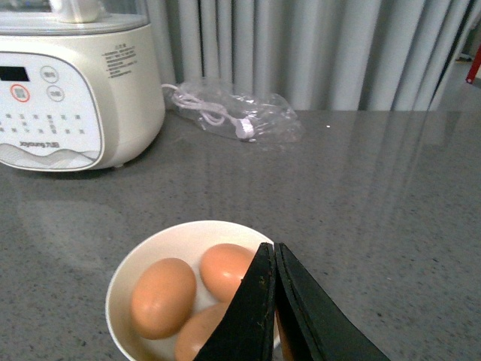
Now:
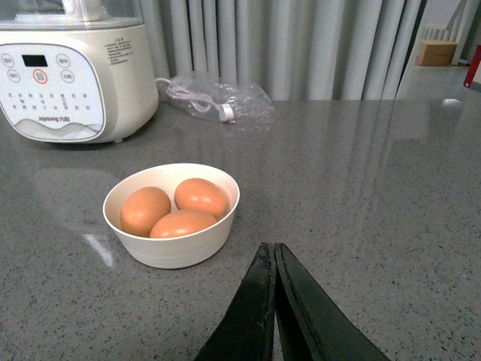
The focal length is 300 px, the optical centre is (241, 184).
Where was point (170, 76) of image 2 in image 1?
[177, 81]
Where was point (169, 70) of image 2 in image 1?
[175, 73]
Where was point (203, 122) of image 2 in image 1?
[216, 139]
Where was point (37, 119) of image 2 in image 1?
[19, 144]
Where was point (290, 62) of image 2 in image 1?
[314, 67]
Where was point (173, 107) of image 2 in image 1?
[181, 118]
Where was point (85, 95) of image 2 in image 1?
[78, 117]
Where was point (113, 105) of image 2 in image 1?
[113, 128]
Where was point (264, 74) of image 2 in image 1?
[283, 80]
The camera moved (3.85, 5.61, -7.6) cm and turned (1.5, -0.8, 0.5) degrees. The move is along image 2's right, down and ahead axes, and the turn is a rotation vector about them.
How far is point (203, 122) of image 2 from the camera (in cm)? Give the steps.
Same point in image 1: (216, 139)
Lens distortion: small
Corrected for the turn = (216, 139) rotated by (-1.5, 0.8, -0.5) degrees = (220, 147)
Shift in y = 147 - 122 = 25 px
Pixels from centre = 147 - 184 = -37 px
Depth = (focal length * move down - pixels from centre * move ahead) / shift = (300 * 5.61 - (-37) * (-7.6)) / 25 = (1683 - 281.2) / 25 = 1401.8 / 25 = 56.1 cm
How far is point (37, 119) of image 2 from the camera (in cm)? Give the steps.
Same point in image 1: (19, 144)
Lens distortion: small
Corrected for the turn = (19, 144) rotated by (-1.5, 0.8, -0.5) degrees = (26, 154)
Shift in y = 154 - 119 = 35 px
Pixels from centre = 154 - 184 = -30 px
Depth = (focal length * move down - pixels from centre * move ahead) / shift = (300 * 5.61 - (-30) * (-7.6)) / 35 = (1683 - 228) / 35 = 1455 / 35 = 41.6 cm
